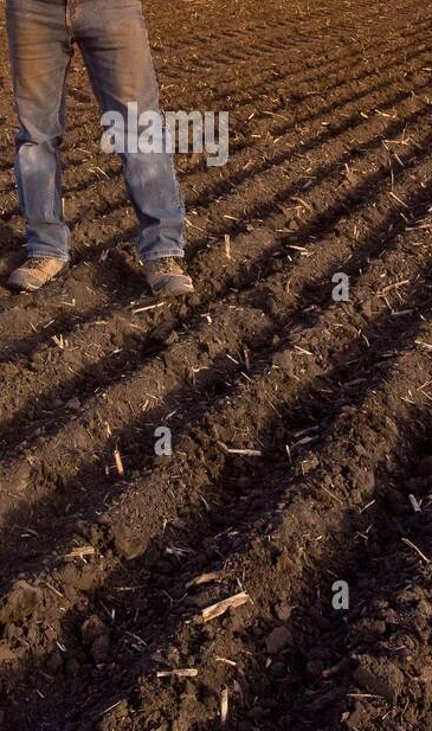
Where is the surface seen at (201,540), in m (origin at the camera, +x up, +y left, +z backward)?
(-0.51, 0.05, -3.01)

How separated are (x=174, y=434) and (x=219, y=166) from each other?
3407 mm

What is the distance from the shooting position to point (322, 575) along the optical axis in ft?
9.45

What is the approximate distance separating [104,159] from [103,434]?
11.7 ft

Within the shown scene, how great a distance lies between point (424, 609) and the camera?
2.68m

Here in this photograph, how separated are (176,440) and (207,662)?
3.44 feet

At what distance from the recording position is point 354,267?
4.95 meters

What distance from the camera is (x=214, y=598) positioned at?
2.72 m

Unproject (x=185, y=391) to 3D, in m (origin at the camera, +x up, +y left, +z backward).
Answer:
(-0.09, 0.12, -3.78)

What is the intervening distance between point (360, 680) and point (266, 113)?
6.30m

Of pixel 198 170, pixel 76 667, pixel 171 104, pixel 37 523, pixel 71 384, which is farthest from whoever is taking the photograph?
pixel 171 104

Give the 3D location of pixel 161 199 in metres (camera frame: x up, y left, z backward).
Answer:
(0.75, 0.25, -4.34)

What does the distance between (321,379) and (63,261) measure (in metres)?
1.44

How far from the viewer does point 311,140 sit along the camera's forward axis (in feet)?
23.5

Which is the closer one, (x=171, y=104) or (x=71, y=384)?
(x=71, y=384)

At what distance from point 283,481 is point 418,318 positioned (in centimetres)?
146

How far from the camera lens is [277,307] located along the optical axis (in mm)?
4460

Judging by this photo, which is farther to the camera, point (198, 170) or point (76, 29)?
point (198, 170)

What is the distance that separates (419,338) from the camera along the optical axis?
413 cm

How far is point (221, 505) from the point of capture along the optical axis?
3190mm

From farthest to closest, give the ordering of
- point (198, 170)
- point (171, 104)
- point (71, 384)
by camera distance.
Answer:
point (171, 104) > point (198, 170) > point (71, 384)

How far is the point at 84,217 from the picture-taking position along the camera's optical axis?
542cm

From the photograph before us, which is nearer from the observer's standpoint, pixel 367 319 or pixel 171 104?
pixel 367 319
